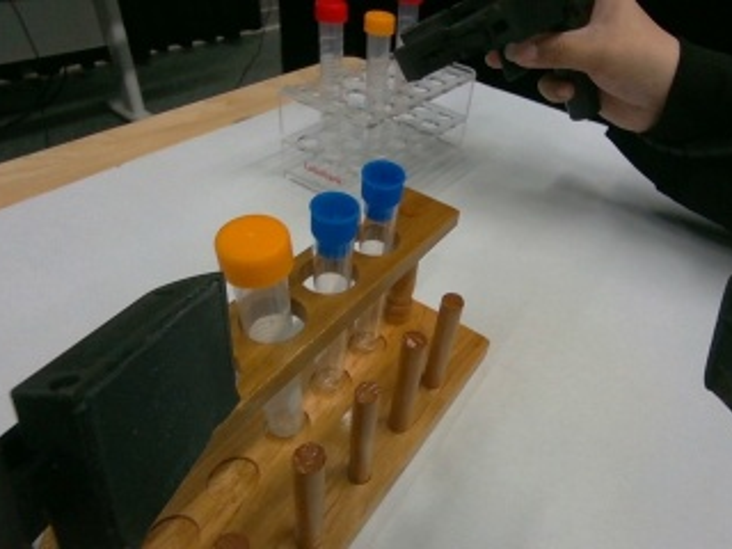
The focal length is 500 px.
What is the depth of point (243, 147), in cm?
42.8
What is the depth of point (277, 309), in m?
0.152
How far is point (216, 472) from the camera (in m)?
0.199
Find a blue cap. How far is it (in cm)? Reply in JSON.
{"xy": [385, 177], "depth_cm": 18.5}
